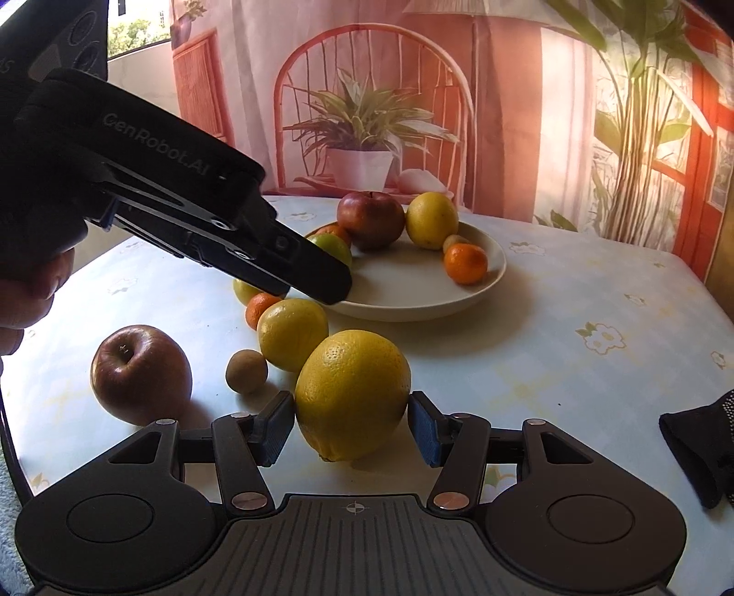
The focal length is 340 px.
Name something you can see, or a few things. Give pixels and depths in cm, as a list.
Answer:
- dark red apple (371,218): 32.8 cm
- shallow round beige plate (405,284): 29.8 cm
- large yellow lemon (352,394): 11.7 cm

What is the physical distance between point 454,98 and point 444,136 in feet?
0.237

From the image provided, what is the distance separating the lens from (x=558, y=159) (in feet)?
1.449

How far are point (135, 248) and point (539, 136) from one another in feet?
2.144

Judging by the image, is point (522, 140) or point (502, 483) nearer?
point (502, 483)

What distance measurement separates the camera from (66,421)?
0.620 feet

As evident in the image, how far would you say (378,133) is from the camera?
1.811 ft

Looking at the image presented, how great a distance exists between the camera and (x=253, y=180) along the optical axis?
110mm

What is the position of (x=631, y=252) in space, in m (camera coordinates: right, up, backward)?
(0.393, 0.097, -0.350)

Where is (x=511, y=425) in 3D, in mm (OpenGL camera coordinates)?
(92, -59, -173)

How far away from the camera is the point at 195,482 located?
5.72 inches

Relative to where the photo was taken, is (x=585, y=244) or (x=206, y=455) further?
(x=585, y=244)

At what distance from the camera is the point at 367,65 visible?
479mm

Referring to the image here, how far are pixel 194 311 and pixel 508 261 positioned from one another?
321 millimetres

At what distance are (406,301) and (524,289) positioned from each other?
4.59 inches

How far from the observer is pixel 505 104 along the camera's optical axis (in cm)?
42.8

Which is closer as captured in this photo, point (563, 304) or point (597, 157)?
point (563, 304)

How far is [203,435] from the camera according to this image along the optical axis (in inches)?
3.45
